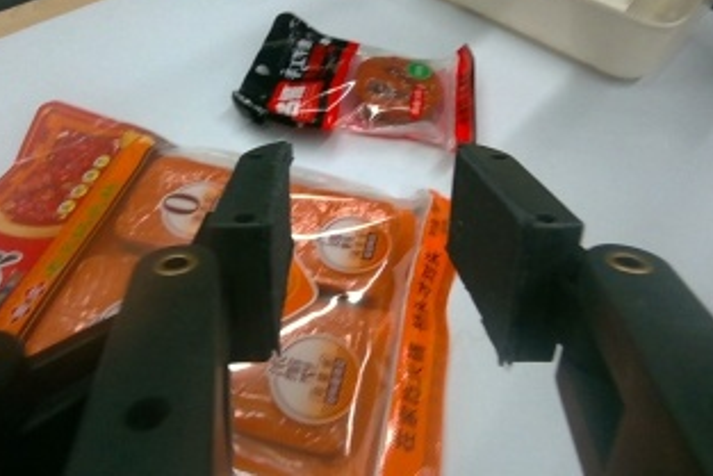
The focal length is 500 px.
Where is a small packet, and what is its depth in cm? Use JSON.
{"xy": [329, 83], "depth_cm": 33.1}
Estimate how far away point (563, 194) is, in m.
0.294
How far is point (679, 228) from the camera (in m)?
0.283
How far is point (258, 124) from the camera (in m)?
0.316
